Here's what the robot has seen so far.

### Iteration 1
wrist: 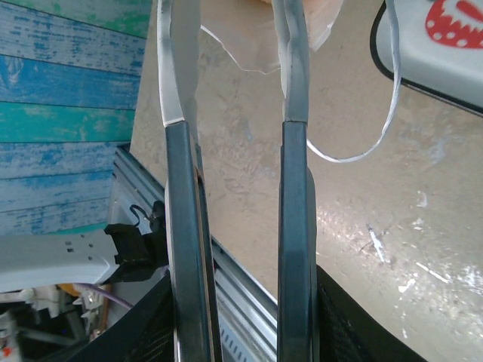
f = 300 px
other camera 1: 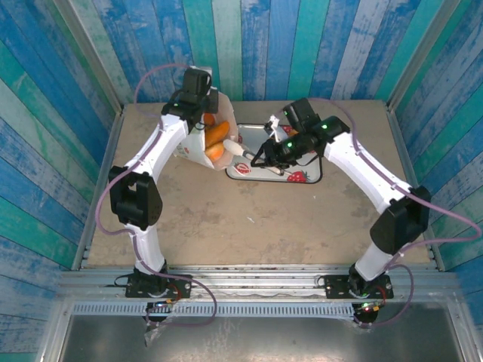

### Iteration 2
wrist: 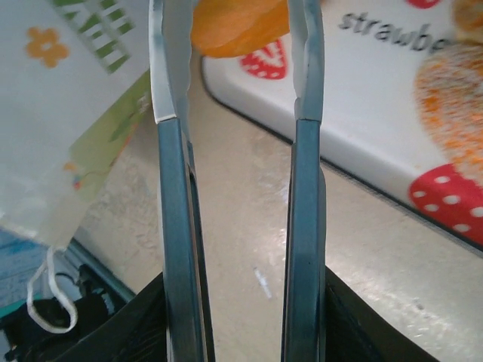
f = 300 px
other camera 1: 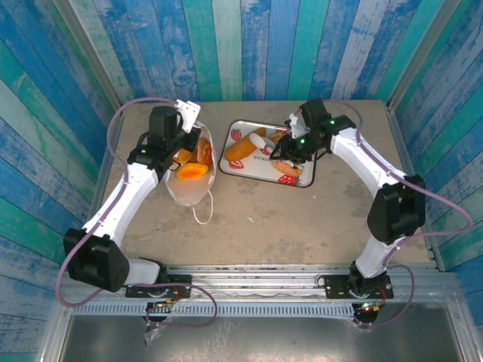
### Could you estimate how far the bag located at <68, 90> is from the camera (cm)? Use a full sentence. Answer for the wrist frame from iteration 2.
The distance from the camera to the bag located at <68, 90> is 21.3 cm.

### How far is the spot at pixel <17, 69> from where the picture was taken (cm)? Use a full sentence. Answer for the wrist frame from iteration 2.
The spot at pixel <17, 69> is at a depth of 19.1 cm.

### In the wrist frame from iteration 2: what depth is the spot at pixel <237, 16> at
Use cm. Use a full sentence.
Looking through the camera, the spot at pixel <237, 16> is about 22.1 cm away.

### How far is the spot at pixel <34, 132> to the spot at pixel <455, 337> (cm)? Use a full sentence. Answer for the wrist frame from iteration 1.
As the crow flies, the spot at pixel <34, 132> to the spot at pixel <455, 337> is 71.7 cm.

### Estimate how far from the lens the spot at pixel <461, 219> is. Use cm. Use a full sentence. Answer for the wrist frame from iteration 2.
The distance between the lens and the spot at pixel <461, 219> is 19.2 cm.

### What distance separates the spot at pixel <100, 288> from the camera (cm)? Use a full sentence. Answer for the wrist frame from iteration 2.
The image puts the spot at pixel <100, 288> at a depth of 52.1 cm.

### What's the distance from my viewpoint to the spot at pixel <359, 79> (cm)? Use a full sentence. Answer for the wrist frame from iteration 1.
Along the camera's viewing axis, the spot at pixel <359, 79> is 28.9 cm out.

